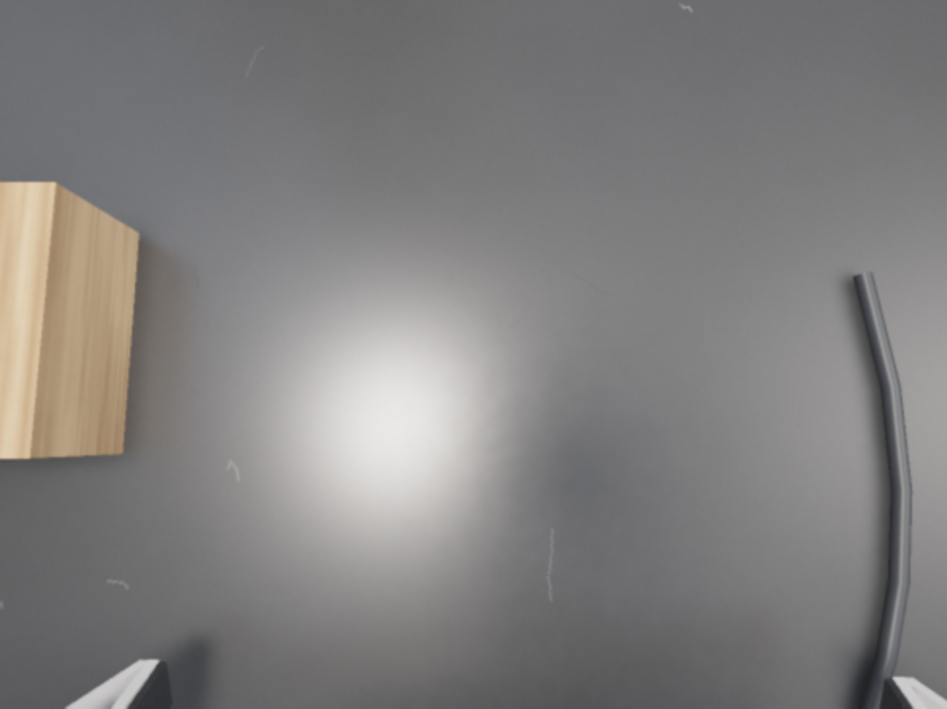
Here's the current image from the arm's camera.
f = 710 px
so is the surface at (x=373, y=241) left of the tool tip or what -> yes
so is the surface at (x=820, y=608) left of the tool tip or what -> no
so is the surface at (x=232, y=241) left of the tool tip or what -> yes
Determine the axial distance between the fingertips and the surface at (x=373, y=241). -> Depth-wise, along the approach, the surface at (x=373, y=241) lies in front of the fingers by 4.7 centimetres.
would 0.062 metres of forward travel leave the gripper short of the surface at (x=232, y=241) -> no
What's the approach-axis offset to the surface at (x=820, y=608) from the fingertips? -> The fingertips would draw even with the surface at (x=820, y=608) after a forward move of 2.4 centimetres.
